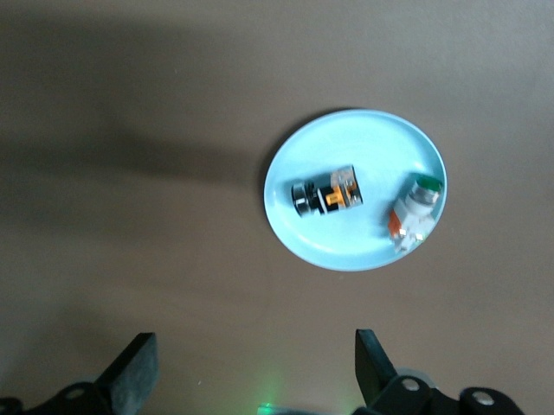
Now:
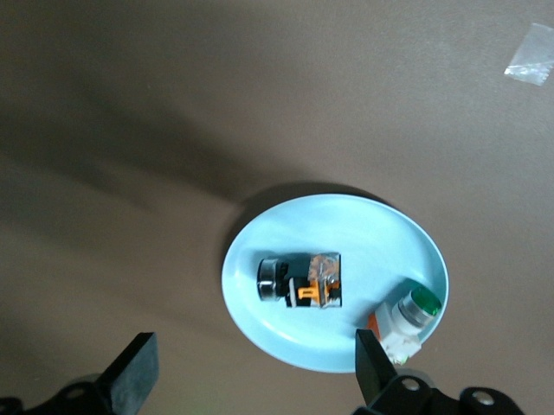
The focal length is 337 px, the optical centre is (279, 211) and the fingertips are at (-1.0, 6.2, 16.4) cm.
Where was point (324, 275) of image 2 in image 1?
[343, 181]
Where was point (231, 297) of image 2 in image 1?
[277, 225]
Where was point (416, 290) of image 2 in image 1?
[420, 178]
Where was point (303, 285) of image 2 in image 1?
[329, 192]
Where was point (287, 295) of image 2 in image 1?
[319, 205]
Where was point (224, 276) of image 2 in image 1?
[267, 208]
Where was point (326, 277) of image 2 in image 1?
[345, 181]
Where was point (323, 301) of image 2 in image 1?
[347, 202]
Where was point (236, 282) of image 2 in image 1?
[278, 211]
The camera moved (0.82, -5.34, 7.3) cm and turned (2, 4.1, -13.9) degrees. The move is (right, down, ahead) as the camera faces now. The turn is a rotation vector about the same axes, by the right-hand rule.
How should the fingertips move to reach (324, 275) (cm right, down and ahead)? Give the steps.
Same point in image 1: (343, 181)
Lens distortion: small
With the camera's turn undone = (343, 181) rotated by (-2, -4.1, 13.9) degrees = (322, 206)
Shift in y = 206 - 275 = -69 px
Pixels from centre = 206 - 211 = -5 px
Depth = (focal length · move down - pixels from centre · move ahead) / shift = (337 · (-5.34) - (-5) · 7.3) / (-69) = (-1799.58 - (-36.5)) / (-69) = -1763.08 / (-69) = 25.6 cm
Right of the camera = (x - centre x) · depth / focal length = (324 - 279) · 25.6 / 337 = 3.4 cm
Down from the camera = (y - centre y) · depth / focal length = (275 - 211) · 25.6 / 337 = 4.9 cm
Offset = (right, down, depth) - fingertips = (3.4, 4.9, 25.6) - (-1.0, 6.2, 16.4) = (4.4, -1.3, 9.2) cm
Between the fingers? no
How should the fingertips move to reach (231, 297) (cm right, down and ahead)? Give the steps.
Same point in image 1: (277, 225)
Lens distortion: small
With the camera's turn undone = (277, 225) rotated by (-2, -4.1, 13.9) degrees = (248, 233)
Shift in y = 233 - 297 = -64 px
Pixels from centre = 233 - 211 = 22 px
Depth = (focal length · move down - pixels from centre · move ahead) / shift = (337 · (-5.34) - 22 · 7.3) / (-64) = (-1799.58 - 160.6) / (-64) = -1960.18 / (-64) = 30.6 cm
Right of the camera = (x - centre x) · depth / focal length = (231 - 279) · 30.6 / 337 = -4.4 cm
Down from the camera = (y - centre y) · depth / focal length = (297 - 211) · 30.6 / 337 = 7.8 cm
Offset = (right, down, depth) - fingertips = (-4.4, 7.8, 30.6) - (-1.0, 6.2, 16.4) = (-3.4, 1.6, 14.2) cm
Between the fingers? no
